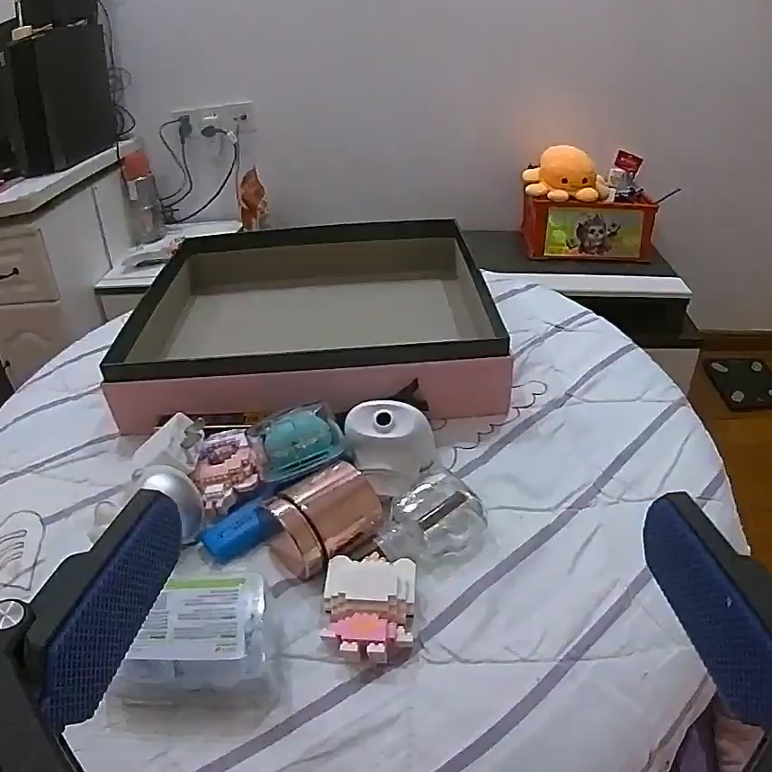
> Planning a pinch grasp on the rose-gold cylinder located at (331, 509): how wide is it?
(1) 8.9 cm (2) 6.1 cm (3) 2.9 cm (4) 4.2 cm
4
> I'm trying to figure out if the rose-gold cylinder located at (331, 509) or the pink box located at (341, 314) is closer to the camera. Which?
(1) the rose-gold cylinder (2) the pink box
1
